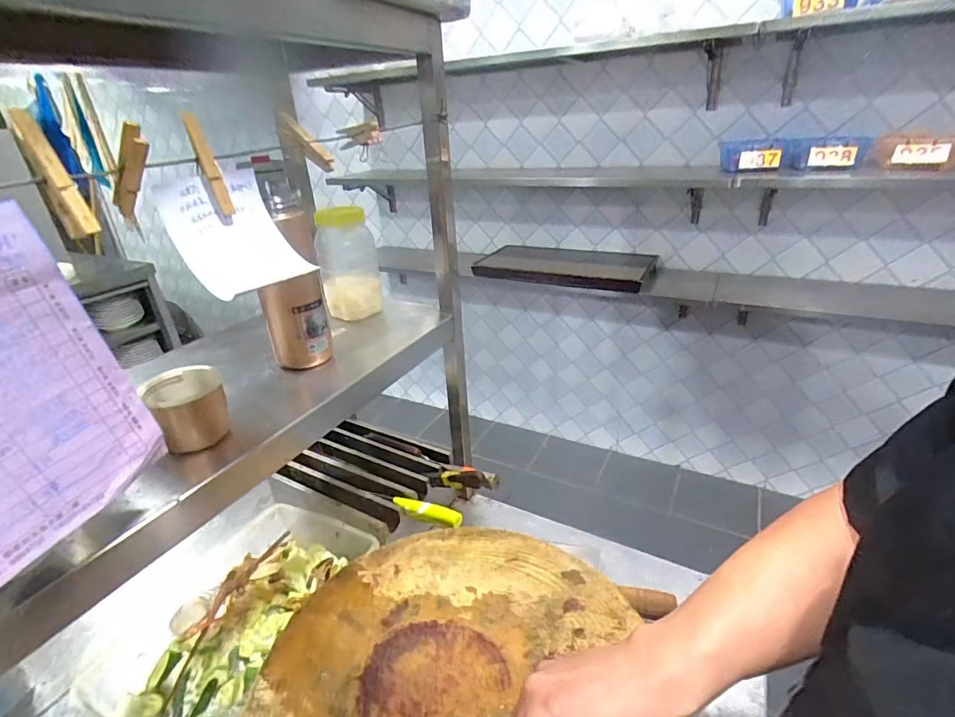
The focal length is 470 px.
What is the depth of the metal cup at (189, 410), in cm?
45.1
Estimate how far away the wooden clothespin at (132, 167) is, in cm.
30.7
